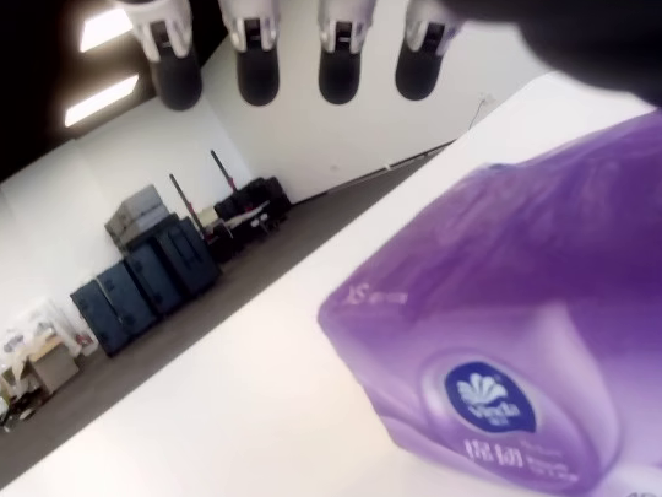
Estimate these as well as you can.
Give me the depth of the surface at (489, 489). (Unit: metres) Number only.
0.15
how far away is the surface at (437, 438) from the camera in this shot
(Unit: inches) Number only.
6
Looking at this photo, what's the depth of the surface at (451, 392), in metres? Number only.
0.13
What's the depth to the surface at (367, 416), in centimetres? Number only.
23
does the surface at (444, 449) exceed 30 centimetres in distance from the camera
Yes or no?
no
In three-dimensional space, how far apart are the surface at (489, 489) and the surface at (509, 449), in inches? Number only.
1
